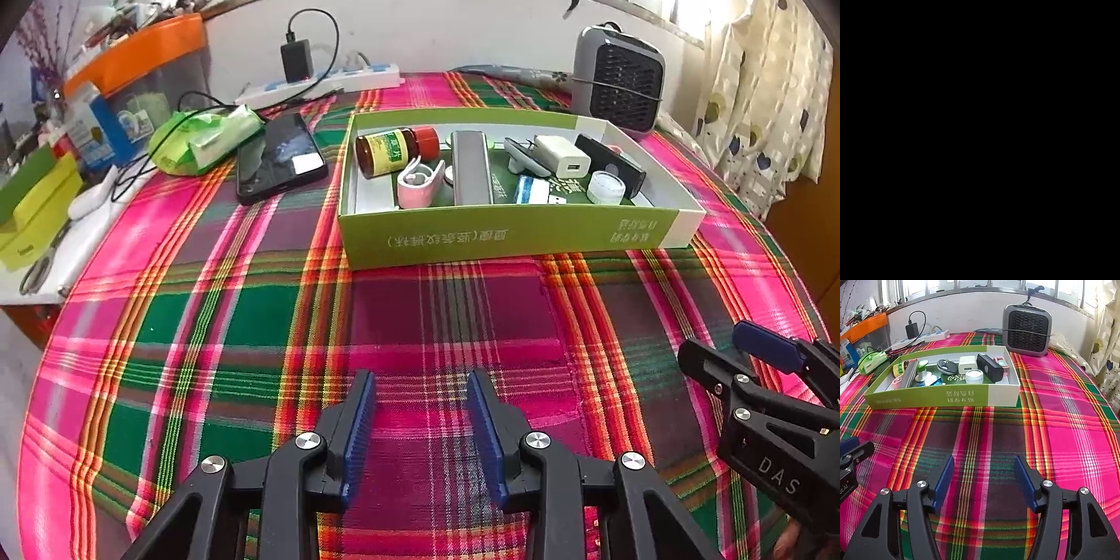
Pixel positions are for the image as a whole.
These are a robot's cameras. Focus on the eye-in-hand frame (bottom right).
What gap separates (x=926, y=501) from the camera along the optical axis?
2.45 inches

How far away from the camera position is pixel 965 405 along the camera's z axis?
0.547 feet

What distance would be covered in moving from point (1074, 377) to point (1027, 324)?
0.525 feet

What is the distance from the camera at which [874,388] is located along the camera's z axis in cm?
17.6

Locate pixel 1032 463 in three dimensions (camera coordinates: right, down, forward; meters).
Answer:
(0.052, 0.043, 0.119)

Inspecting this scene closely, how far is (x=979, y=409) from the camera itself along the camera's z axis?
0.168 metres

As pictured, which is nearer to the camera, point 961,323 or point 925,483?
point 925,483

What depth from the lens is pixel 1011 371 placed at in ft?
0.606

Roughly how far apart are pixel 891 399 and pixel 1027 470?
0.618ft

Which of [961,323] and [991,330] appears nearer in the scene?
[991,330]

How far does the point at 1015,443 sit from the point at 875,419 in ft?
0.685

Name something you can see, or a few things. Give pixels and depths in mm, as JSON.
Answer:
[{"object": "grey heater", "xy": [1027, 333], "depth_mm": 240}, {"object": "small white jar", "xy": [974, 376], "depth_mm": 185}, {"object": "green-and-white cardboard box", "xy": [941, 399], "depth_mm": 160}, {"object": "white charger", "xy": [967, 366], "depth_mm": 211}]

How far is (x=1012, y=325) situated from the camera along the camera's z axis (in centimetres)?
23.6

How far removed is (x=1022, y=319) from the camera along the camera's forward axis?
221 mm

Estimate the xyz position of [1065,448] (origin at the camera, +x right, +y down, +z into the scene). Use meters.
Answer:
(0.098, 0.031, 0.126)

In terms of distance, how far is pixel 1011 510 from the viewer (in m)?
0.091

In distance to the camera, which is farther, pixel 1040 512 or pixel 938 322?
pixel 938 322

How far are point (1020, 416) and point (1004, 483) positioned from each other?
0.084 meters
